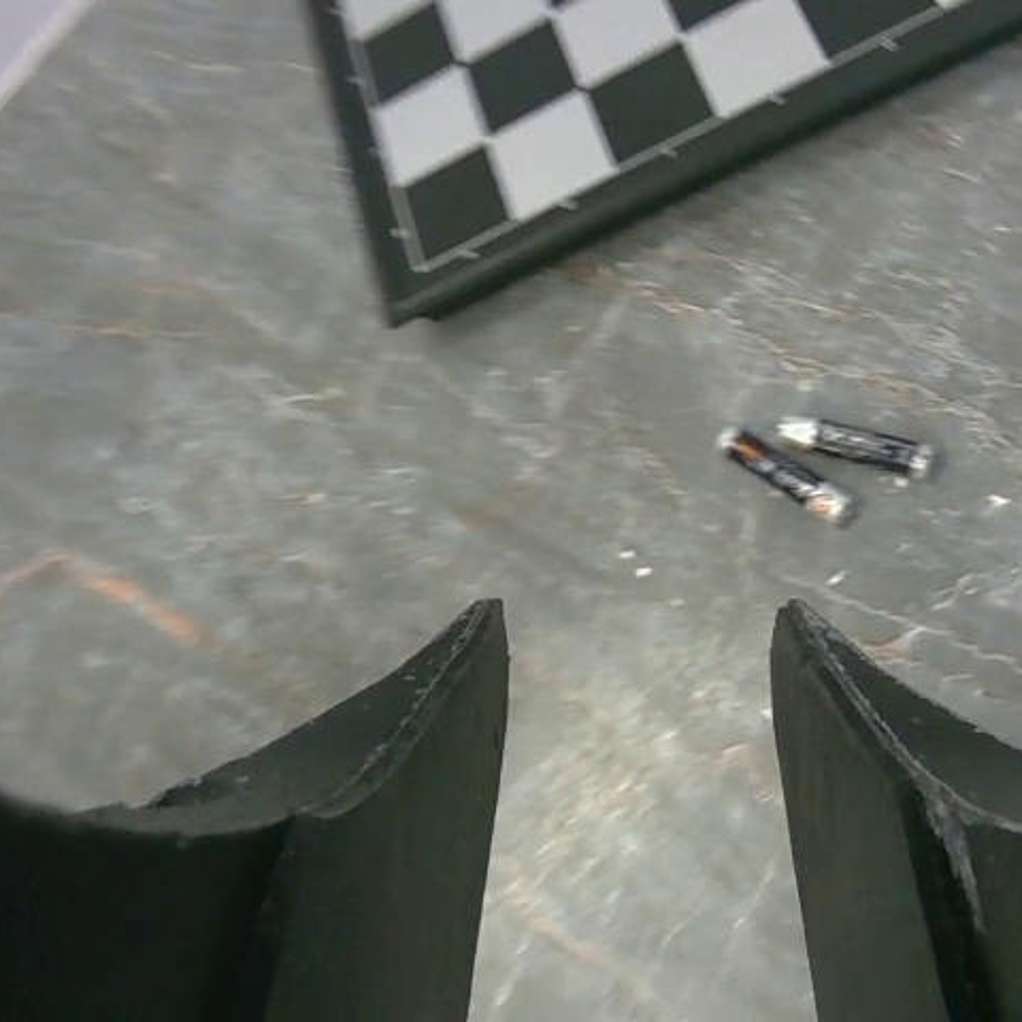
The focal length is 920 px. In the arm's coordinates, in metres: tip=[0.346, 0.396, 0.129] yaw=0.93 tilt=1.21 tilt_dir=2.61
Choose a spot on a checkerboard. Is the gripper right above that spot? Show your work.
Checkerboard: pixel (537, 111)
Where the gripper would land: (756, 695)
Gap right in the image ≈ -0.060 m
Gap up in the image ≈ 0.188 m
Image right, in the arm's axes = (cos(yaw), sin(yaw)) = (cos(0.93), sin(0.93)) = (0.598, 0.802)
Image up, in the arm's axes = (-sin(yaw), cos(yaw)) = (-0.802, 0.598)
Move = gap right × image right + gap up × image up = -0.060 × (0.598, 0.802) + 0.188 × (-0.802, 0.598) = (-0.187, 0.064) m
Goal = tip + move = (0.346, 0.396) + (-0.187, 0.064) = (0.159, 0.460) m
Distance to move = √((-0.187)² + 0.064²) = 0.198 m
Lined up (within 0.02 m)? 0.198 ≥ 0.02, so no
